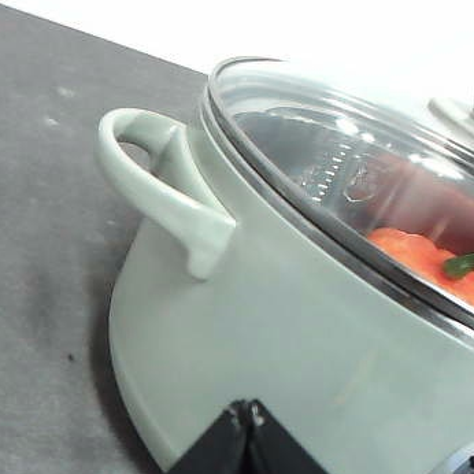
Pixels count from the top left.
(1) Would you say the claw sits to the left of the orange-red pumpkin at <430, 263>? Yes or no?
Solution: yes
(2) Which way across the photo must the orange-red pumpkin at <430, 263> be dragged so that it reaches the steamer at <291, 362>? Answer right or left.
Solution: left
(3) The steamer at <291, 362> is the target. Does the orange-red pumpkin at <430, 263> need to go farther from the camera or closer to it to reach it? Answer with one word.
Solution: closer
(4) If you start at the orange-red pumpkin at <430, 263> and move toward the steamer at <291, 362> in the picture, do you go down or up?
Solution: down
